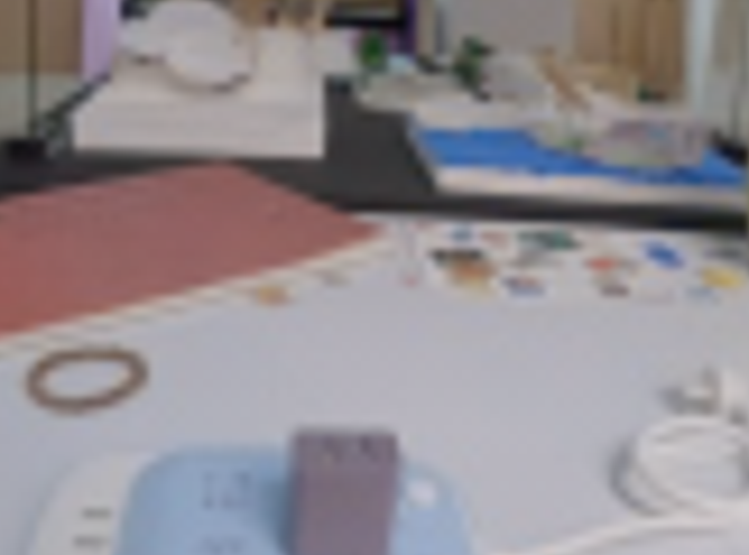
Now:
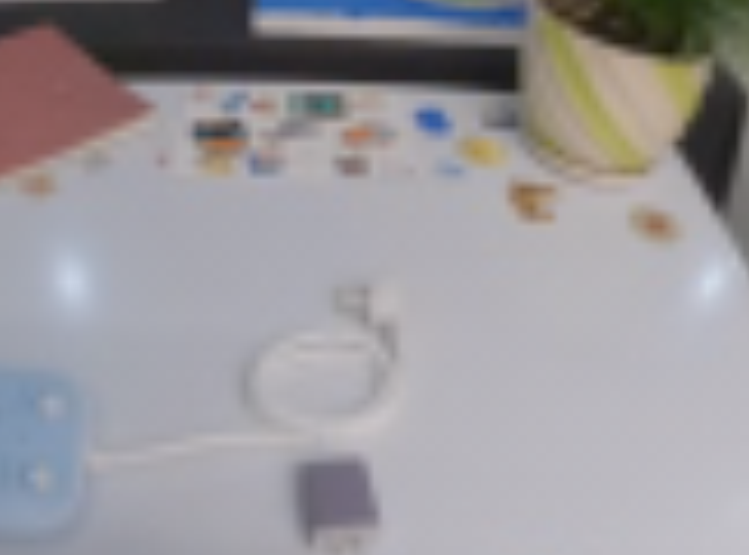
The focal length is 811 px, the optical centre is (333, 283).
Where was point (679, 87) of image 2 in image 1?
out of view
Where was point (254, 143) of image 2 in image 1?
[502, 269]
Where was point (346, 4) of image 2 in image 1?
[527, 165]
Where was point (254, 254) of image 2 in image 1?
[555, 361]
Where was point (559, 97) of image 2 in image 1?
out of view
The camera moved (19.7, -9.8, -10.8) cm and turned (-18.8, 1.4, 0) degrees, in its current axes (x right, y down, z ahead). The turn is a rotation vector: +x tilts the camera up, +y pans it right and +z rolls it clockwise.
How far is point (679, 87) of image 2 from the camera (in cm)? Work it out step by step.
In image 1: out of view, so can't triangulate
Depth ≈ 64.3 cm
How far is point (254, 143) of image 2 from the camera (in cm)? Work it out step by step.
In image 1: (502, 269)
Lens distortion: small
Without the rotation = (502, 269) rotated by (18.8, -1.4, 0) degrees = (491, -8)
Disparity in x = 491 - 254 = 237 px
Pixels from centre = 491 - 333 = 158 px
Depth = (focal length · move right - pixels from centre · move ahead) / disparity = (811 · 19.7 - 158 · (-10.8)) / 237 = (15976.7 - (-1706.4)) / 237 = 17683.1 / 237 = 74.6 cm
